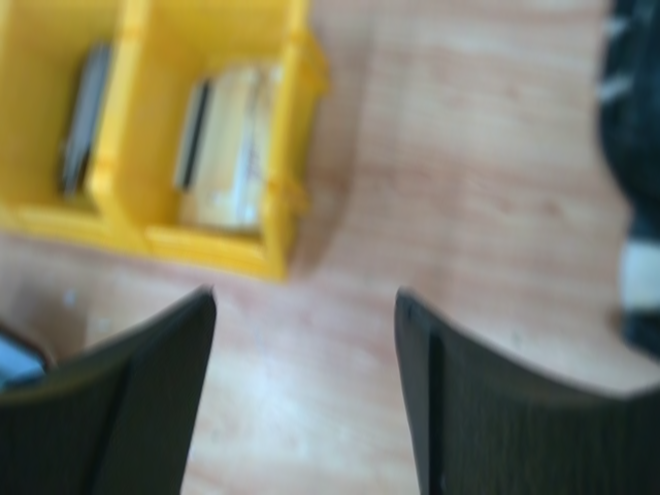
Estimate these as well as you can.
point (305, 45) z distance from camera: 27 cm
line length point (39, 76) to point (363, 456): 38 cm
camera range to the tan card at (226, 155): 33 cm
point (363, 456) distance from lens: 31 cm
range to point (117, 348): 9 cm
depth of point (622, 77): 27 cm
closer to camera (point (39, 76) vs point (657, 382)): point (657, 382)
